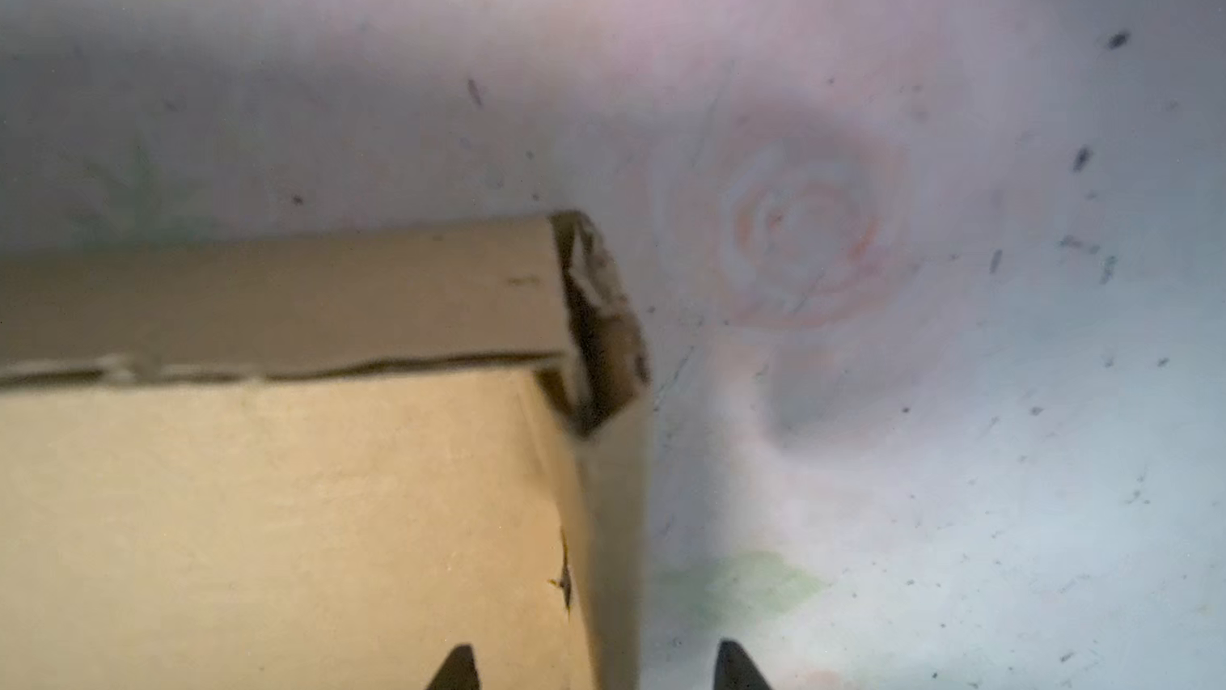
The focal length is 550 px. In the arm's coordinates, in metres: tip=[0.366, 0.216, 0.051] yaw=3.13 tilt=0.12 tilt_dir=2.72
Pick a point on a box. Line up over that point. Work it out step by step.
Box: pixel (176, 566)
Going straight down, the gripper lands at: (565, 519)
Error right in the image ≈ -0.084 m
Error up in the image ≈ -0.004 m
Image right, in the arm's axes = (cos(yaw), sin(yaw)) = (cos(3.13), sin(3.13)) = (-1.000, 0.012)
Image up, in the arm's axes = (-sin(yaw), cos(yaw)) = (-0.012, -1.000)
Move = error right * image right + error up * image up = -0.084 * (-1.000, 0.012) + (-0.004) * (-0.012, -1.000) = (0.084, 0.003) m
New position = tip + move = (0.366, 0.216) + (0.084, 0.003) = (0.450, 0.219) m
Length of the move = sqrt(0.084^2 + 0.003^2) = 0.084 m
Lined up already (within 0.02 m)? 0.084 >= 0.02, so no
